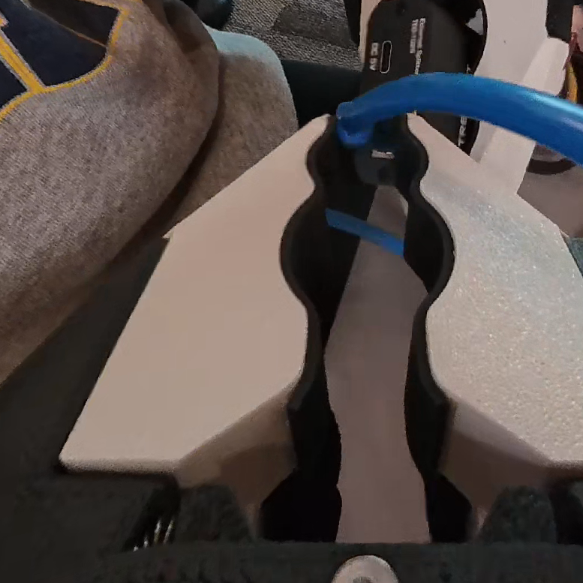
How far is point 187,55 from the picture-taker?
12.71 inches

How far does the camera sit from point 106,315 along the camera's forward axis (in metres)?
0.09

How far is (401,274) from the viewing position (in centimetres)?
26.5

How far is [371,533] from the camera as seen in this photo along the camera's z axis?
0.23m

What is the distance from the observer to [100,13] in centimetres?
26.0

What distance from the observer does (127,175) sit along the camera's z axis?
0.864 ft
